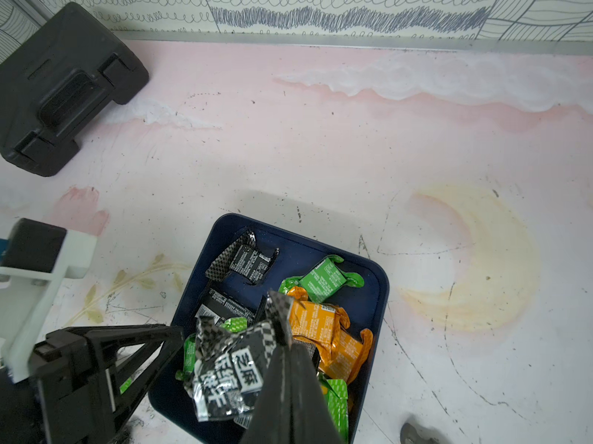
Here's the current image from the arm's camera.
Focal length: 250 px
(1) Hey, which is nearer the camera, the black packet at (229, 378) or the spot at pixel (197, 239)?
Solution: black packet at (229, 378)
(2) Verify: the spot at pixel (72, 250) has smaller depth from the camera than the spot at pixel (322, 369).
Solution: yes
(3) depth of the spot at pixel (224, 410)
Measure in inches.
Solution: 4.1
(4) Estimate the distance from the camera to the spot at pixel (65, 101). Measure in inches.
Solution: 14.2
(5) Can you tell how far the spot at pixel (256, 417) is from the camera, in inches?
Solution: 2.5
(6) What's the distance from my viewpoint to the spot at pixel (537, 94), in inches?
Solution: 12.4
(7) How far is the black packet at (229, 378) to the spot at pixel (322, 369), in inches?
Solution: 6.4
